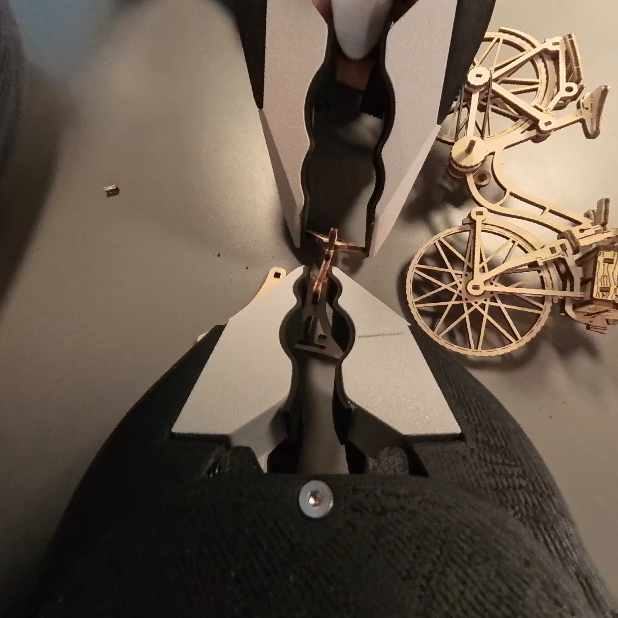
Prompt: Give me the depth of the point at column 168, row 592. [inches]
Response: Roughly 1.7 in from the viewpoint.

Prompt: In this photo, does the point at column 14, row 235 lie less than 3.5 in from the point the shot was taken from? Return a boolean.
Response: False

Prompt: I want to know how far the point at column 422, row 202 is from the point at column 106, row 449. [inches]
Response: Roughly 7.0 in in a straight line.

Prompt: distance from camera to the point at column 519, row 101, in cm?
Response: The point at column 519, row 101 sits about 14.0 cm away.

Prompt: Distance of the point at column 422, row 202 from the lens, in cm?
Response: I'd estimate 16.7 cm.

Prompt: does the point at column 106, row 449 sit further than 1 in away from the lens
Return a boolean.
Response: True

